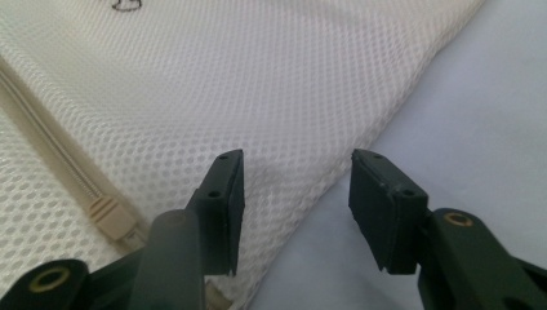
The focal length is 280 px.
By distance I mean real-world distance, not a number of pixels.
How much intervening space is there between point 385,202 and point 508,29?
0.532ft

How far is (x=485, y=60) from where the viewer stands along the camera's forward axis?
0.152m

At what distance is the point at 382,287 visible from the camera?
104 millimetres

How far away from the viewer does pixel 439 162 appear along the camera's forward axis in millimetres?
127

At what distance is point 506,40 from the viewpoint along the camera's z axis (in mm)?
157

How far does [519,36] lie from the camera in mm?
157

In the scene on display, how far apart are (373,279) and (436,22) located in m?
0.150

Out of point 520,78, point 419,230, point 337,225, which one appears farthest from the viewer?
point 520,78

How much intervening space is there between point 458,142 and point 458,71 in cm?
4.7

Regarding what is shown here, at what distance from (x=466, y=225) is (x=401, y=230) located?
14 millimetres

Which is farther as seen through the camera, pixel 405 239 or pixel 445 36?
pixel 445 36

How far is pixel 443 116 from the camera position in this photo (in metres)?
0.138

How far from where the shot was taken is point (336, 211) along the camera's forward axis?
103 mm

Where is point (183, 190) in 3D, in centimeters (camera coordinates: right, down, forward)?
(-3.1, 1.3, 9.9)

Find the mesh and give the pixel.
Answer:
(258,78)

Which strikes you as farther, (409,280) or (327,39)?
(327,39)

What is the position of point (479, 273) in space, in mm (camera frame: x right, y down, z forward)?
(38, 22, 52)

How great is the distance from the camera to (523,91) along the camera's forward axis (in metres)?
0.140
